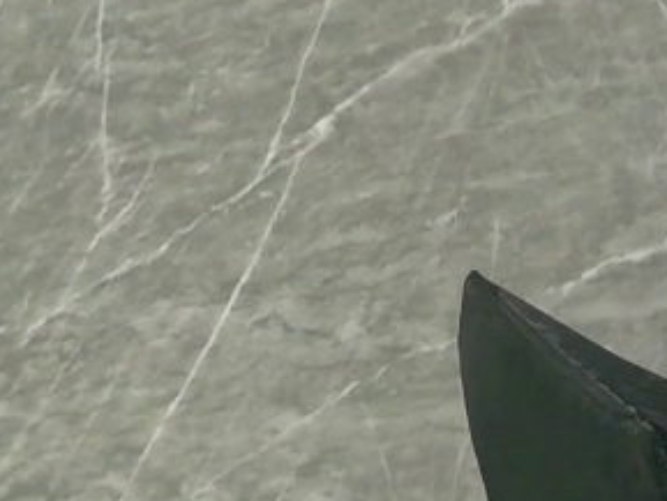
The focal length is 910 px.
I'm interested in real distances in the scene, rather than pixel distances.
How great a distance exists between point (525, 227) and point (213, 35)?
0.27 metres

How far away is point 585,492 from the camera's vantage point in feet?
0.33

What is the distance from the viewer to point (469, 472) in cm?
40.2

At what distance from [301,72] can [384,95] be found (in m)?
0.06

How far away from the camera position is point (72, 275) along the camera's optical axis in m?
0.52

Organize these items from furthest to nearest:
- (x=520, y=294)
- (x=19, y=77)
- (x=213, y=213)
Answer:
(x=19, y=77)
(x=213, y=213)
(x=520, y=294)

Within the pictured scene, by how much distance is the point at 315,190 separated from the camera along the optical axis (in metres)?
0.51

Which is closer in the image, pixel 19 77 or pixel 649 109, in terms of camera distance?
pixel 649 109

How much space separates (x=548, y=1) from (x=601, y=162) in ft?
0.42

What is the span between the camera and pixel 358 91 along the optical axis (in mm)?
548

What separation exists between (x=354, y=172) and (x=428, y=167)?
41mm

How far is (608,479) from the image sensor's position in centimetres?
9.4

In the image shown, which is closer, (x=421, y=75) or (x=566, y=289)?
(x=566, y=289)

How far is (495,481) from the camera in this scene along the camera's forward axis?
5.23 inches

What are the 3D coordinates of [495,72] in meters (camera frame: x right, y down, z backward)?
(0.091, -0.102, -0.526)

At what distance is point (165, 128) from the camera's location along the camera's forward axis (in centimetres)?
57.5

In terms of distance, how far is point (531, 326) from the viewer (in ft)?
0.40

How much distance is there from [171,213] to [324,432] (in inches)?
6.83

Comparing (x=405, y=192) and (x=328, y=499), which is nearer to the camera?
(x=328, y=499)

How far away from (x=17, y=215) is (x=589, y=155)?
13.62 inches

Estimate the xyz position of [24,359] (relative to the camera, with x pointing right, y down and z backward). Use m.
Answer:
(-0.174, 0.061, -0.499)

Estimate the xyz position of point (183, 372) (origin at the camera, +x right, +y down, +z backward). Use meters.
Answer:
(-0.078, 0.063, -0.467)

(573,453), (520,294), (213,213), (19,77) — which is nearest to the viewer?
(573,453)
